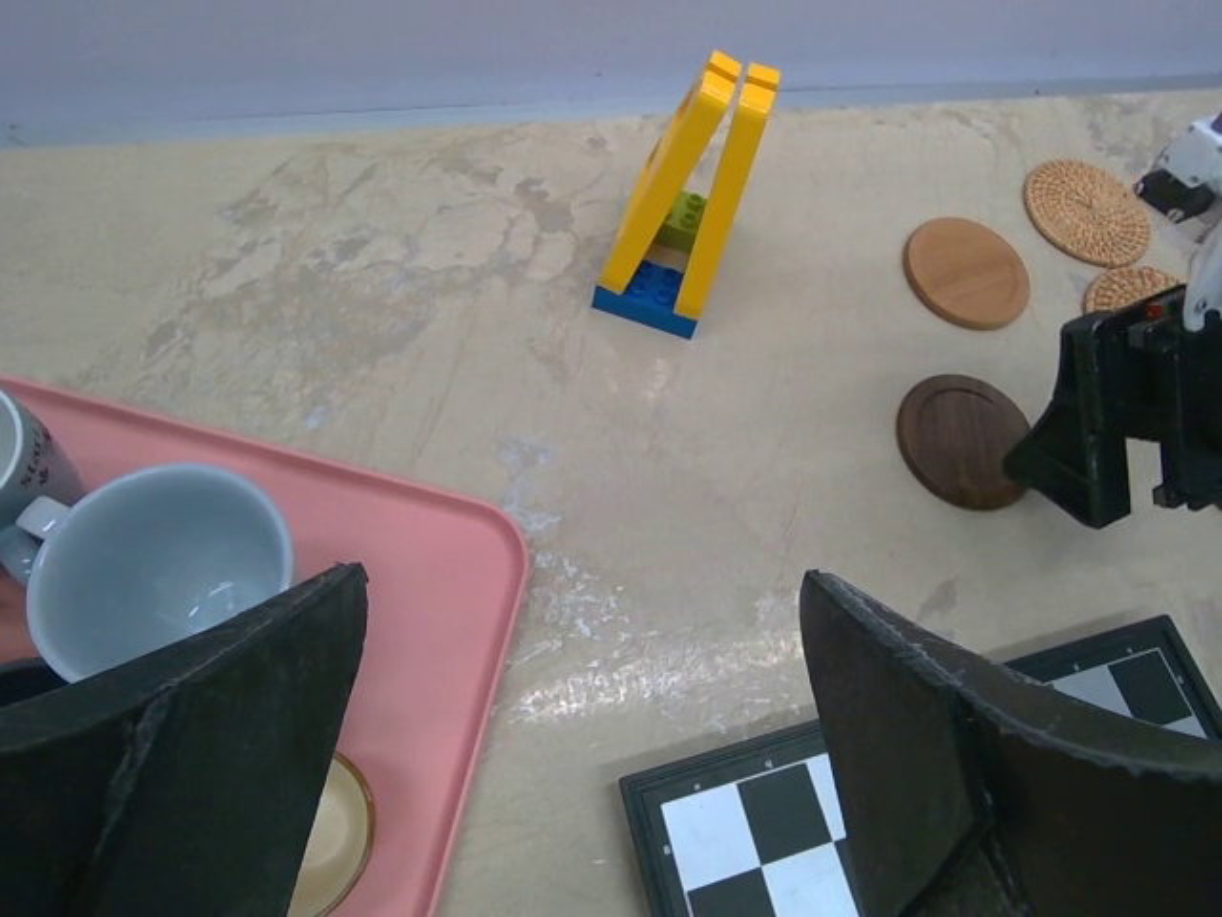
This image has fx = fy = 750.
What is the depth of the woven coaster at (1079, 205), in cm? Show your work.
Physical span ≈ 10.0 cm
Opposite edges: (1029, 174), (1144, 250)
Apparent span = √((1144 − 1029)² + (250 − 174)²) = 138 px
Distance = focal length × physical span / apparent span = 750 × 10.0 / 138 = 54.3 cm
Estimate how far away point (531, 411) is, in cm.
42.0
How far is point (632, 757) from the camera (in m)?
0.354
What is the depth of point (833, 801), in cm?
34.0
